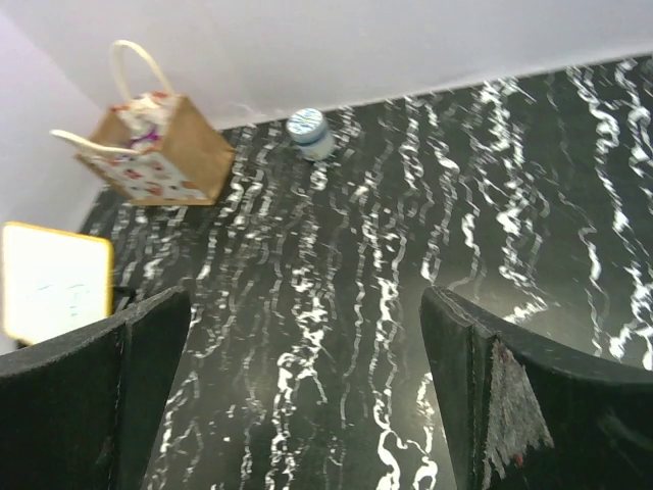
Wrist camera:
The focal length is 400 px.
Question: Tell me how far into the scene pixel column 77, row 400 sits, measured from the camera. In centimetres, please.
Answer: 7.9

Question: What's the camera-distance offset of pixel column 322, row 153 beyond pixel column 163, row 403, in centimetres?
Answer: 58.6

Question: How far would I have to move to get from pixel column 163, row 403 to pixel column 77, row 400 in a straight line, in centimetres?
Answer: 5.0

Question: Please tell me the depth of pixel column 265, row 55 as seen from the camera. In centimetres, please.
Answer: 73.5

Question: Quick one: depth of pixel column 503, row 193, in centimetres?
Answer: 56.4

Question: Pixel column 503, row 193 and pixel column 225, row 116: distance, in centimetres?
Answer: 60.6

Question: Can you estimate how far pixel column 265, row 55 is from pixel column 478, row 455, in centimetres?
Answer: 77.1

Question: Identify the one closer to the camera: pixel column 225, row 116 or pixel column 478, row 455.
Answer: pixel column 478, row 455

